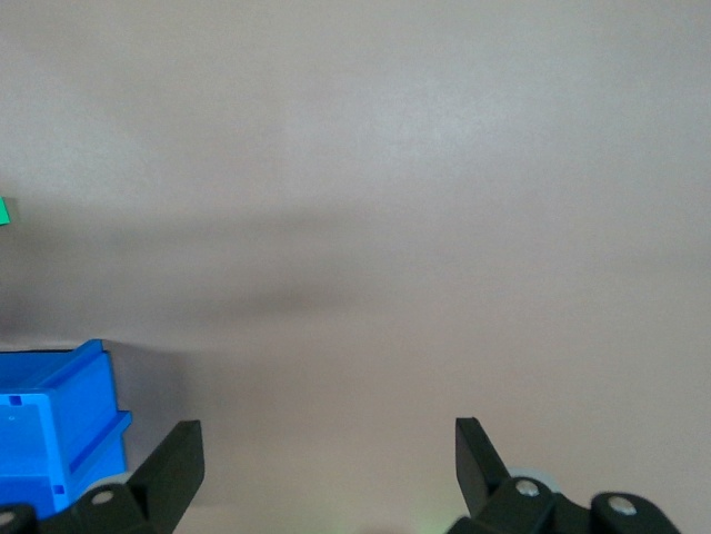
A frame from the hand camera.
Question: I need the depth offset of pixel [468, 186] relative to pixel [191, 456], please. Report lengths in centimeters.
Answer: 42.3 centimeters

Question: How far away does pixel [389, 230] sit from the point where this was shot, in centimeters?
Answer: 57.9 centimeters

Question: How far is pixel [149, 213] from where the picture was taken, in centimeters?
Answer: 57.7 centimeters

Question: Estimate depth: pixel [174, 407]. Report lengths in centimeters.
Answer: 64.9 centimeters

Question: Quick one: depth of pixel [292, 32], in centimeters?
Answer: 52.1 centimeters

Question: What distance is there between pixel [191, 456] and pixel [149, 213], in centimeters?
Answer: 51.2 centimeters

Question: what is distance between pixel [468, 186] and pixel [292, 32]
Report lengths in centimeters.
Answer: 29.0 centimeters

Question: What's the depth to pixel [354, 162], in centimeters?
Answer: 55.8 centimeters

